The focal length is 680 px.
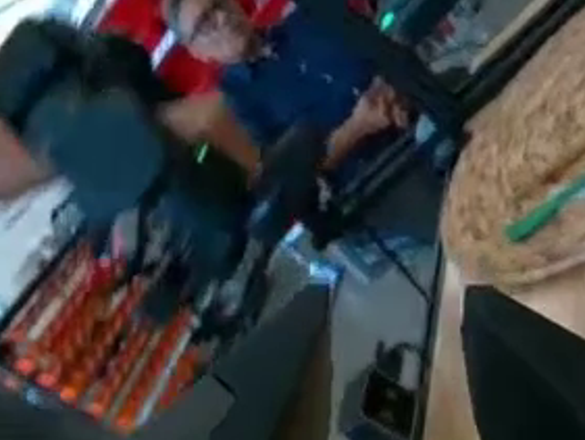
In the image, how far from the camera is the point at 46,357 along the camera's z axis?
11.049 feet

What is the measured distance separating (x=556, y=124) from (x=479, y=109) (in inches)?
8.54

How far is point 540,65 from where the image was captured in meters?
0.643

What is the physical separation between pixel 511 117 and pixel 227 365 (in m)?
0.600

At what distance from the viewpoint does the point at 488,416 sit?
92mm

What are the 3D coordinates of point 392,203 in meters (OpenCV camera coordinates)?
(0.128, -0.021, 0.847)

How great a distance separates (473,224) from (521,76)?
0.222 metres

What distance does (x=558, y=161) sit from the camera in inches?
19.38

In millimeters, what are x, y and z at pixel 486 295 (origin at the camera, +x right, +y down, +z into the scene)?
(29, 11, 98)

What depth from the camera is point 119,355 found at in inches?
138.18

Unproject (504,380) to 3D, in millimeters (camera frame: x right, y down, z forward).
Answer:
(27, 20, 85)

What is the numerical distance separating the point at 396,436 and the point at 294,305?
14.00 inches

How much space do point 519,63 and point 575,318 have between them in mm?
409

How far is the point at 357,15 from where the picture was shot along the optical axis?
2.376 feet

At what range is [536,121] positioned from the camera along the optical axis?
1.863 feet

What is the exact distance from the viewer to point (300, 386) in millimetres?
72

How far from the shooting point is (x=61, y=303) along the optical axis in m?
3.520
